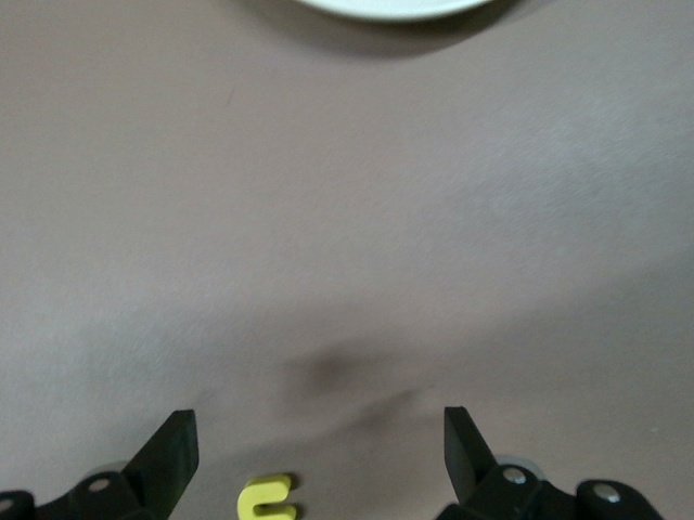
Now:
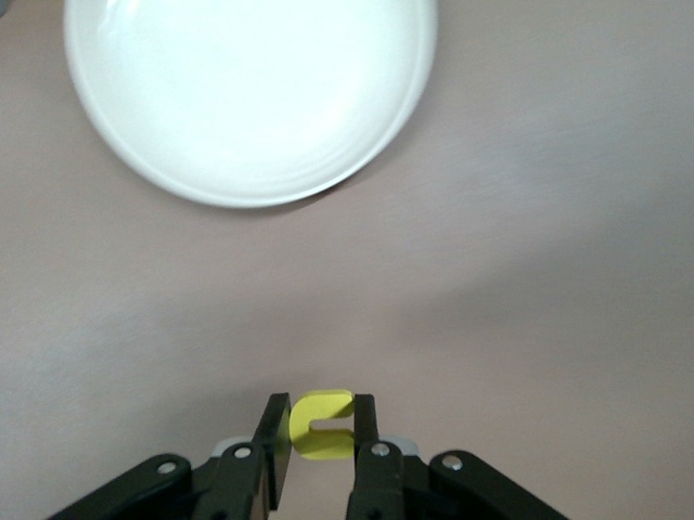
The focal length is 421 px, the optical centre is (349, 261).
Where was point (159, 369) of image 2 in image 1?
[246, 254]
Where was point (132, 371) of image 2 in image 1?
[211, 254]
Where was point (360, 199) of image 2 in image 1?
[522, 43]
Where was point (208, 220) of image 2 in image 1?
[321, 64]
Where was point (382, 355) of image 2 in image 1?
[542, 252]
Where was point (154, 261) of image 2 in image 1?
[248, 114]
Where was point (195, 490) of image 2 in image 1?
on the gripper
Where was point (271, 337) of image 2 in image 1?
[394, 219]
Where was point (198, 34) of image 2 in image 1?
out of view
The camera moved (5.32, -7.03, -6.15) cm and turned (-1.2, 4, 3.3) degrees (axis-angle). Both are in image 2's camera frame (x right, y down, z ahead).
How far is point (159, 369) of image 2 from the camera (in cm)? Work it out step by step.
In image 1: (246, 254)
Lens distortion: small
Corrected for the turn = (246, 254) rotated by (1.2, -4, -3.3) degrees = (214, 252)
Disparity in y = 252 - 369 = -117 px
Pixels from centre = 252 - 261 = -9 px
Depth = (focal length × move down - pixels from centre × move ahead) / disparity = (421 × (-7.03) - (-9) × (-6.15)) / (-117) = (-2959.63 - 55.35) / (-117) = -3014.98 / (-117) = 25.8 cm
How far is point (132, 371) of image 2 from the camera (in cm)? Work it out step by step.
In image 1: (211, 254)
Lens distortion: small
Corrected for the turn = (211, 254) rotated by (1.2, -4, -3.3) degrees = (177, 254)
Disparity in y = 254 - 371 = -117 px
Pixels from centre = 254 - 261 = -7 px
Depth = (focal length × move down - pixels from centre × move ahead) / disparity = (421 × (-7.03) - (-7) × (-6.15)) / (-117) = (-2959.63 - 43.05) / (-117) = -3002.68 / (-117) = 25.7 cm
